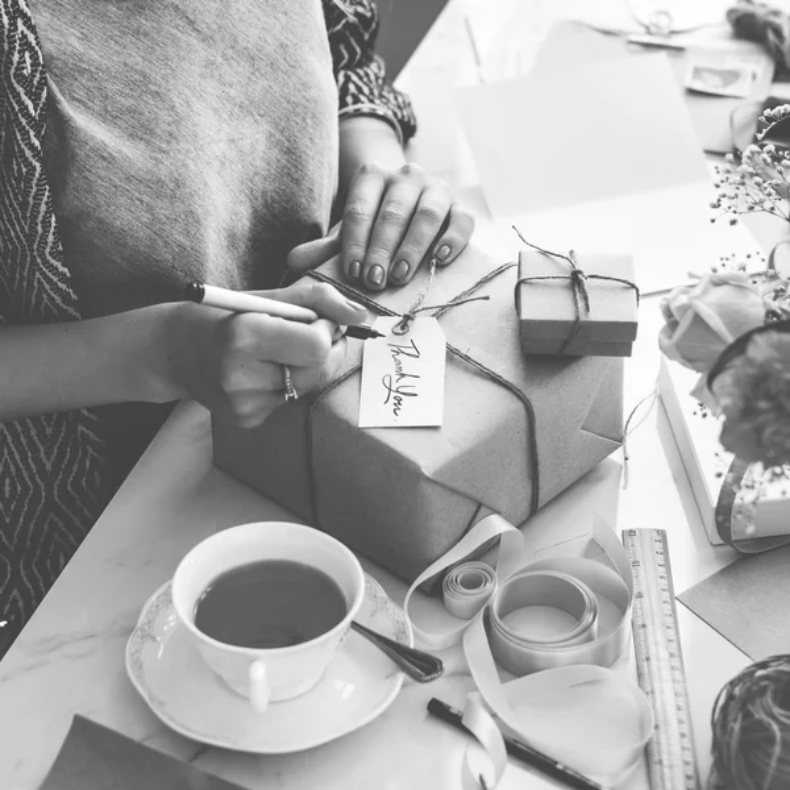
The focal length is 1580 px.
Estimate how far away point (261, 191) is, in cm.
108.0
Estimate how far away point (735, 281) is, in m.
0.77
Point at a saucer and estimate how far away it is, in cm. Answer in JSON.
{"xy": [285, 719], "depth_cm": 83.8}
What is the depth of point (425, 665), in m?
0.85
